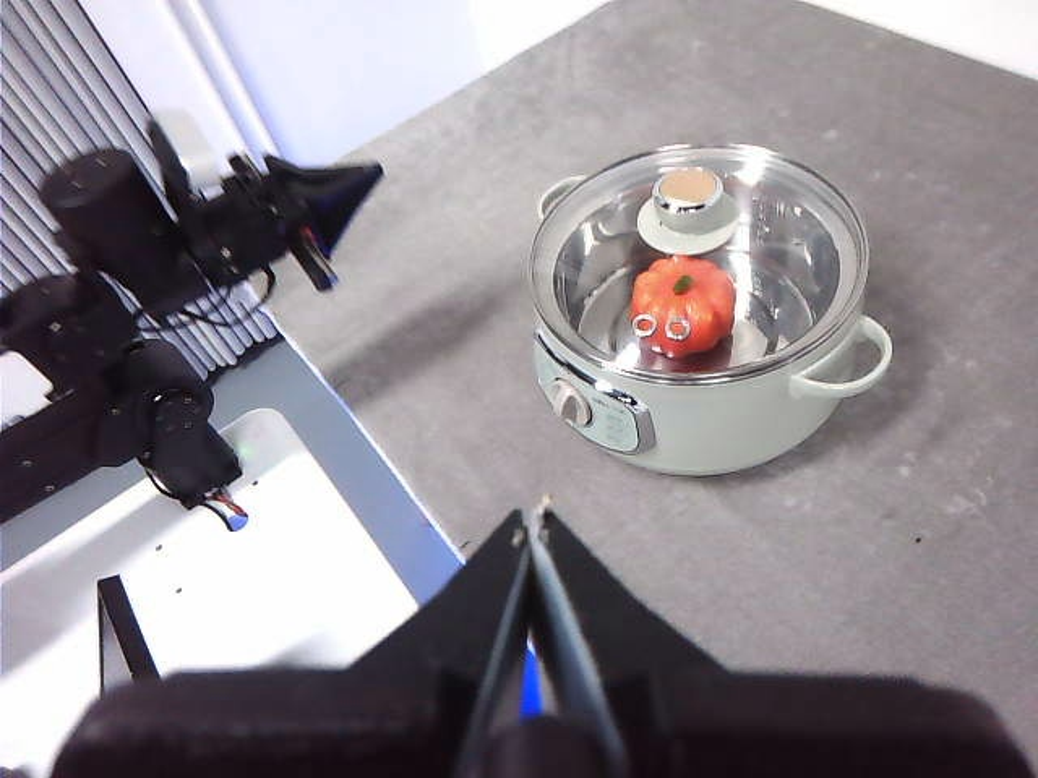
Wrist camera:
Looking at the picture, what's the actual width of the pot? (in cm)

approximately 23.7 centimetres

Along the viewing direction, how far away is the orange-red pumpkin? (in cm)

approximately 54.7 centimetres

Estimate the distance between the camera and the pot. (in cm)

approximately 54.9 centimetres

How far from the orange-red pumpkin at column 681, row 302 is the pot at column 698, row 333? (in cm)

approximately 2.6 centimetres

